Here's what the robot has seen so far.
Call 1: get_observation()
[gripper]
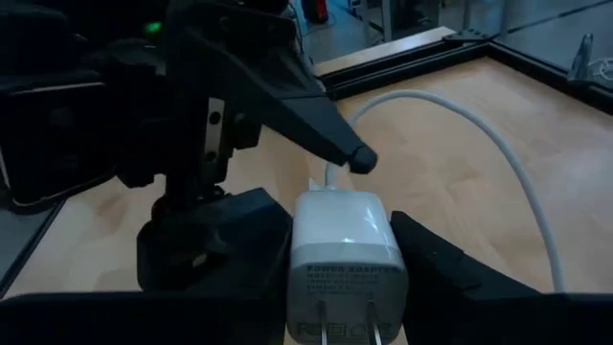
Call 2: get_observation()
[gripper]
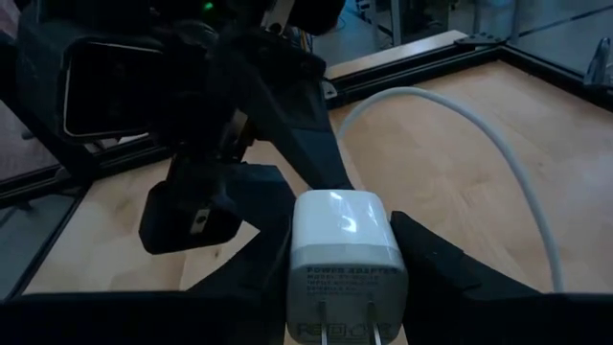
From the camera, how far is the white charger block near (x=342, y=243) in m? Approximately 0.08 m.
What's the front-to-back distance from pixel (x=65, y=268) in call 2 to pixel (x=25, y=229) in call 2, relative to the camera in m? Around 0.09 m, I think.
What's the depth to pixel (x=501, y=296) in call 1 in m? Its depth is about 0.05 m.
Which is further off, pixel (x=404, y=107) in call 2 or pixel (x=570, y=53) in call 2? I think pixel (x=570, y=53) in call 2.
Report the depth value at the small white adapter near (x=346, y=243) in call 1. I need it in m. The depth is 0.08 m.
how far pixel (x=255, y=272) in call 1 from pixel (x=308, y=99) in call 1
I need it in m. I get 0.07 m.
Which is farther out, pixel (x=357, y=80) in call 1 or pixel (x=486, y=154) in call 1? Pixel (x=357, y=80) in call 1, I'd say.
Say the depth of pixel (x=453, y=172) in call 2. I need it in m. Pixel (x=453, y=172) in call 2 sits about 0.34 m away.
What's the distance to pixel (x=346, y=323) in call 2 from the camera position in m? About 0.08 m.
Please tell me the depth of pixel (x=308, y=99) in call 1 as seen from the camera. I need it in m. Its depth is about 0.11 m.
